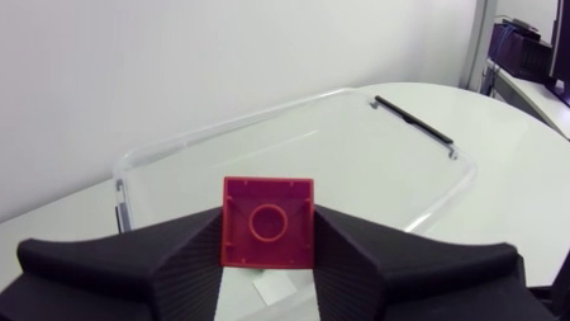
Q: For the log: distance between the surface at (278, 253) and the red brick at (269, 223)? Tell me briefly.
A: Roughly 1.1 centimetres in a straight line.
Q: What's the depth to the red brick at (269, 223)? Tell me briefly.
A: 9.9 centimetres from the camera.
Q: Need the closer of the surface at (454, 254) and the surface at (250, 39) to the camera. Tell me briefly.
A: It's the surface at (454, 254).
Q: whats closer to the camera the surface at (253, 9) or the surface at (278, 253)
Tell me briefly.
A: The surface at (278, 253) is closer.
Q: I'm trying to figure out if the surface at (376, 71) or the surface at (280, 71) is closer to the camera. Which? Tell me briefly.
A: I'd say the surface at (280, 71).
Q: At what distance from the camera does the surface at (347, 141) appear? Tell me briefly.
A: It's 35.7 centimetres away.
Q: Estimate, in the real 3D scene, the distance from the surface at (280, 71) to the surface at (454, 254). Tell me briefly.
A: roughly 58.3 centimetres
